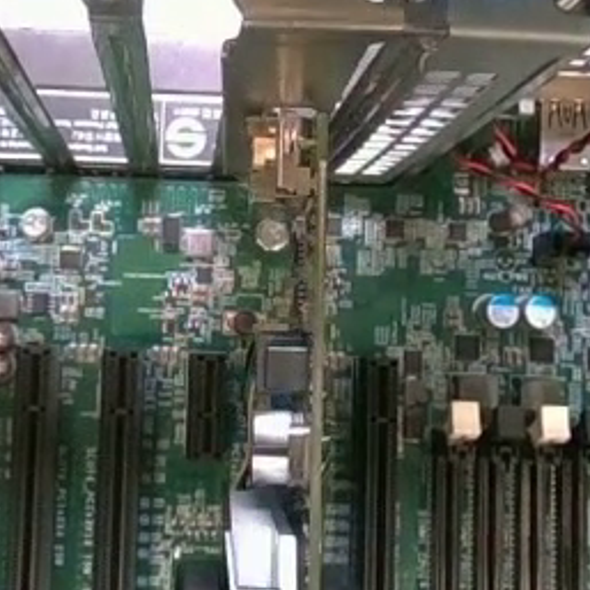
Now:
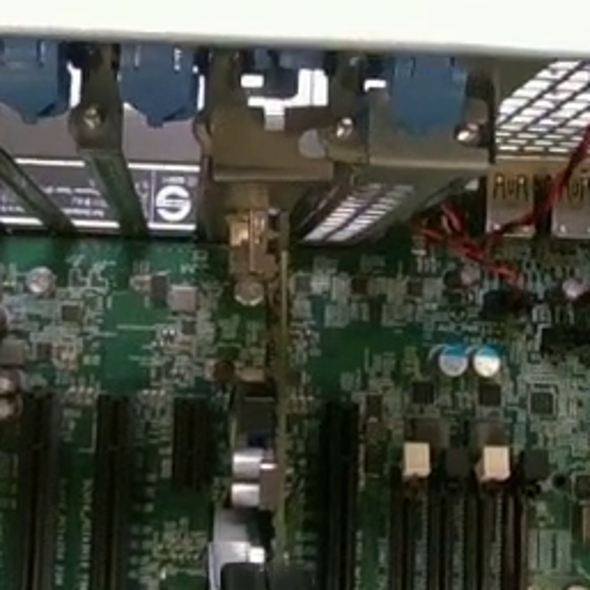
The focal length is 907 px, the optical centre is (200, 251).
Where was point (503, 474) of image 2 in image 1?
[563, 435]
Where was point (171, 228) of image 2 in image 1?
[184, 164]
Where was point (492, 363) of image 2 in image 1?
[546, 314]
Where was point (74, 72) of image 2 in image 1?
out of view
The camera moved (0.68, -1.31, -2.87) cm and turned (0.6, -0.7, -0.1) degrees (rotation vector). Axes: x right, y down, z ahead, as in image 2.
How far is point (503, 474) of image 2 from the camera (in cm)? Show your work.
In image 1: (563, 435)
Lens distortion: small
Corrected for the turn = (563, 435) rotated by (-0.6, 0.7, 0.1) degrees = (576, 447)
Disparity in x = 576 - 503 = 73 px
Pixels from centre = 576 - 200 = 376 px
Depth = (focal length * move right - pixels from centre * move ahead) / disparity = (907 * 0.68 - 376 * (-2.87)) / 73 = (616.76 - (-1079.12)) / 73 = 1695.88 / 73 = 23.2 cm
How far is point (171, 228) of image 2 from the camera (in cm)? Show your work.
In image 1: (184, 164)
Lens distortion: small
Corrected for the turn = (184, 164) rotated by (-0.6, 0.7, 0.1) degrees = (195, 174)
Disparity in y = 174 - 228 = -54 px
Pixels from centre = 174 - 251 = -77 px
Depth = (focal length * move down - pixels from centre * move ahead) / disparity = (907 * (-1.31) - (-77) * (-2.87)) / (-54) = (-1188.17 - 220.99) / (-54) = -1409.16 / (-54) = 26.1 cm
